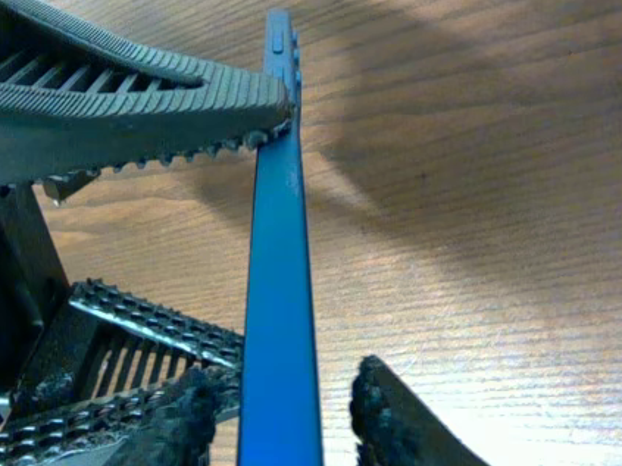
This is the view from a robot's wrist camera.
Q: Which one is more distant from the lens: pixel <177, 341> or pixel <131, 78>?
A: Pixel <177, 341>
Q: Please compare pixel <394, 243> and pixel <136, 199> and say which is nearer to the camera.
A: Pixel <394, 243>
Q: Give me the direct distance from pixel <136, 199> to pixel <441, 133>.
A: 7.6 in
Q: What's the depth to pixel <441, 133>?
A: 9.3 in
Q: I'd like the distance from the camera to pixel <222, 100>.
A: 3.4 in
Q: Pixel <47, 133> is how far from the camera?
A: 2.9 in
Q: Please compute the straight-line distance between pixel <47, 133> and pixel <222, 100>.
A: 1.2 in
